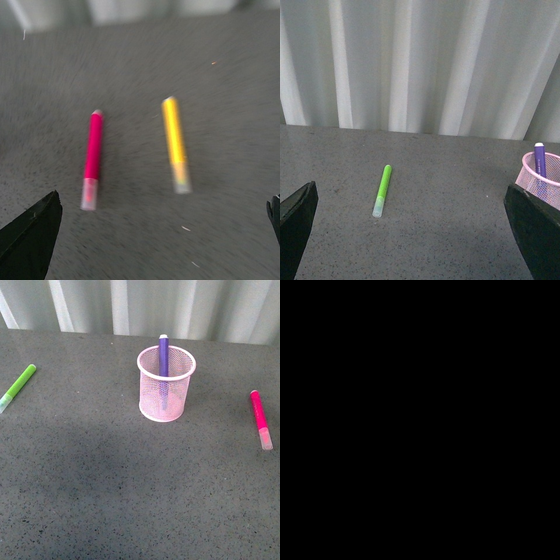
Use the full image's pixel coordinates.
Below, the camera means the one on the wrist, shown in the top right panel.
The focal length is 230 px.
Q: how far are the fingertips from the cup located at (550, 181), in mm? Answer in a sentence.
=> From the end effector fingertips to the cup located at (550, 181) it is 360 millimeters.
